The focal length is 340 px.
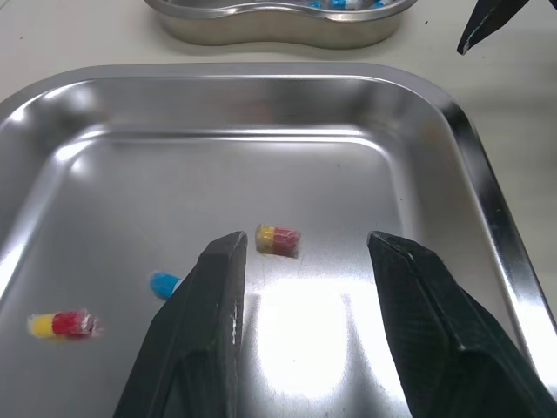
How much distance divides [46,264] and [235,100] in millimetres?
107

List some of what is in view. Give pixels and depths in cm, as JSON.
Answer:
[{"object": "tray", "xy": [452, 122], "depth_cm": 13.9}]

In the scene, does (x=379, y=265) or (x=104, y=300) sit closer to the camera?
(x=379, y=265)

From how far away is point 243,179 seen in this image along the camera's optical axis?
0.156 meters

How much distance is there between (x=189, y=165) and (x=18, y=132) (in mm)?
76

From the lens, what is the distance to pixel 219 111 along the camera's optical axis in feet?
0.549

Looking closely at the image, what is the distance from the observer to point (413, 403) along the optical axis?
72 millimetres

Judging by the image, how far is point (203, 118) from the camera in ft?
0.558

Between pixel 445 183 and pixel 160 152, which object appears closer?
pixel 445 183

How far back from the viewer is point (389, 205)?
14.6 centimetres

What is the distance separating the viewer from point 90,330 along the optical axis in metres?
0.119

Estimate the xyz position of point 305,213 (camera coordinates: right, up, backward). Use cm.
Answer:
(1.0, -0.1, -14.4)

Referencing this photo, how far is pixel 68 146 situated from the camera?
0.544ft

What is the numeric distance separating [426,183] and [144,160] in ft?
0.421

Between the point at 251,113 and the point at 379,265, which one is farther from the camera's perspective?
the point at 251,113

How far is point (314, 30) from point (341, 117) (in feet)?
0.224

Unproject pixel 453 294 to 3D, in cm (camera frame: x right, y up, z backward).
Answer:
(3.3, -1.6, -6.5)

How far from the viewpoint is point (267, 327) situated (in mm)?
119
